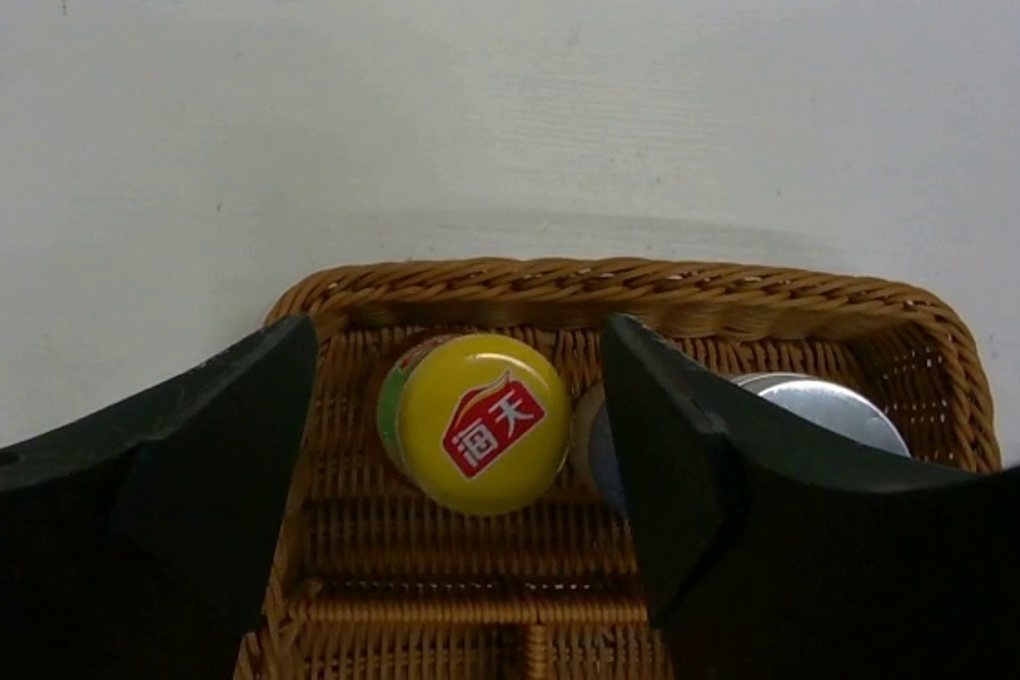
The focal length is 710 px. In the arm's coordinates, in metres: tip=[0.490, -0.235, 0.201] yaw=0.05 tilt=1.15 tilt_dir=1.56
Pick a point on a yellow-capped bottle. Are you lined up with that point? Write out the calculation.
Yellow-capped bottle: at (472, 407)
Spot straight below the gripper: (454, 331)
Gap right in the image ≈ 0.002 m
Gap up in the image ≈ -0.016 m
Image right, in the arm's axes = (cos(yaw), sin(yaw)) = (cos(0.05), sin(0.05)) = (0.999, 0.050)
Image up, in the arm's axes = (-sin(yaw), cos(yaw)) = (-0.050, 0.999)
Move = gap right * image right + gap up * image up = 0.002 * (0.999, 0.050) + (-0.016) * (-0.050, 0.999) = (0.003, -0.016) m
New position = tip + move = (0.490, -0.235) + (0.003, -0.016) = (0.493, -0.251) m
Length of the move = sqrt(0.003^2 + (-0.016)^2) = 0.016 m
Lined up (within 0.02 m)? 0.016 < 0.02, so yes
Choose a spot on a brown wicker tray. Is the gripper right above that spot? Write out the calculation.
Brown wicker tray: at (390, 584)
Spot straight below the gripper: (454, 331)
Gap right in the image ≈ -0.008 m
Gap up in the image ≈ -0.080 m
Image right, in the arm's axes = (cos(yaw), sin(yaw)) = (cos(0.05), sin(0.05)) = (0.999, 0.050)
Image up, in the arm's axes = (-sin(yaw), cos(yaw)) = (-0.050, 0.999)
Move = gap right * image right + gap up * image up = -0.008 * (0.999, 0.050) + (-0.080) * (-0.050, 0.999) = (-0.004, -0.080) m
New position = tip + move = (0.490, -0.235) + (-0.004, -0.080) = (0.486, -0.315) m
Length of the move = sqrt((-0.004)^2 + (-0.080)^2) = 0.080 m
Lined up (within 0.02 m)? 0.080 >= 0.02, so no
